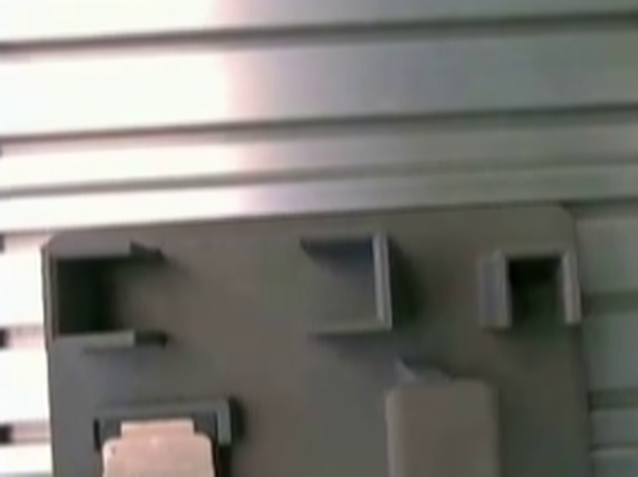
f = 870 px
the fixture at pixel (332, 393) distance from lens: 13.8in
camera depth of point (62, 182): 14.7in
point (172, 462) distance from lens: 13.2in
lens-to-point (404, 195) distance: 14.2in
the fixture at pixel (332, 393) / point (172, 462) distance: 2.7in
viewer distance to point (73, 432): 13.9in
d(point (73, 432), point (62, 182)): 4.1in
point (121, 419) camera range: 13.5in
